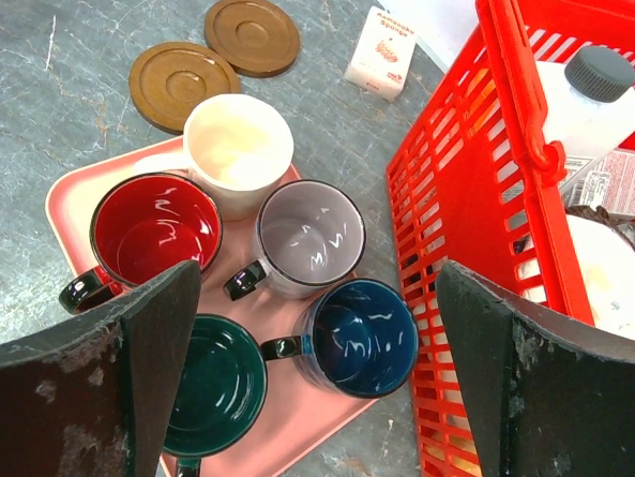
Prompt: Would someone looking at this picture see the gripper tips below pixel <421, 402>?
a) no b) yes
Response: a

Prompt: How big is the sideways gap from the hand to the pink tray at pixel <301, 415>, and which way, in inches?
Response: Left: 0.6 in.

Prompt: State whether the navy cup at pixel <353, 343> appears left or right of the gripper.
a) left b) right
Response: b

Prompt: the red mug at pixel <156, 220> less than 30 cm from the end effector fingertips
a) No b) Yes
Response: b

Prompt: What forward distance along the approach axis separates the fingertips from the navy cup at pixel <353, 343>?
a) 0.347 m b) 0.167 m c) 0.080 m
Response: c

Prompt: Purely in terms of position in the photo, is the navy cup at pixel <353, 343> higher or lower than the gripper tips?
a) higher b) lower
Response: b

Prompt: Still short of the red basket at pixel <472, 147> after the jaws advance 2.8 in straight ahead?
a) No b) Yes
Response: b

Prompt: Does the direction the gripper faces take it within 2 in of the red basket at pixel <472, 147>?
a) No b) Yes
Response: a

